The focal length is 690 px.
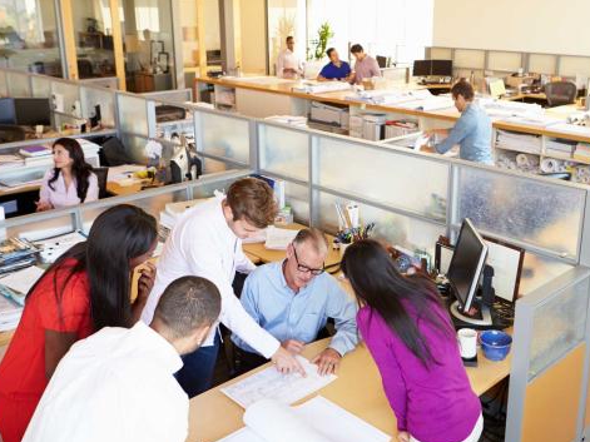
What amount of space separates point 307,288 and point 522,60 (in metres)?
9.67

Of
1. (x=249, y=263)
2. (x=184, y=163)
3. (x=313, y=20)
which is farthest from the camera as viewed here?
(x=313, y=20)

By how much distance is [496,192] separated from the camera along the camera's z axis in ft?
10.2

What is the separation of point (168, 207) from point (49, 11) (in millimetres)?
7355

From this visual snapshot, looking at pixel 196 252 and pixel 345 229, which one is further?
pixel 345 229

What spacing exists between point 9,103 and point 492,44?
8.02 metres

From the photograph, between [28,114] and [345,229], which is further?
[28,114]

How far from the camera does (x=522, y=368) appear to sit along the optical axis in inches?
102

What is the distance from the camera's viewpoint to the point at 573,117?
6.61 metres

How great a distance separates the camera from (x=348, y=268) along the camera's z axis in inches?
85.3

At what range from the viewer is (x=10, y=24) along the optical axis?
9.86 meters

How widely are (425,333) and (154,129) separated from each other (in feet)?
13.0

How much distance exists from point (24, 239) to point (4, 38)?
7.17 metres

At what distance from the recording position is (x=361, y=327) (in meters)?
2.22

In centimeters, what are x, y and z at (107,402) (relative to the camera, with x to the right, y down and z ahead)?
(-40, 39, 152)

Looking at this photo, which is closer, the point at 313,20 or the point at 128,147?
the point at 128,147

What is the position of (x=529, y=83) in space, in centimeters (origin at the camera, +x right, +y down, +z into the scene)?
(368, -217, 1066)

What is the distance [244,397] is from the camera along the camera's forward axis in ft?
8.32

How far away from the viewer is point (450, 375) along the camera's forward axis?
2.15m

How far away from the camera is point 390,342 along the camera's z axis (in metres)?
2.13

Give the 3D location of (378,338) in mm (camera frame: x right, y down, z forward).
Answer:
(262, 367, 2148)

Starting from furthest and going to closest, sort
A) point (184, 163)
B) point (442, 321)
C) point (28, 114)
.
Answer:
point (28, 114), point (184, 163), point (442, 321)

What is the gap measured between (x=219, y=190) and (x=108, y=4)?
749cm
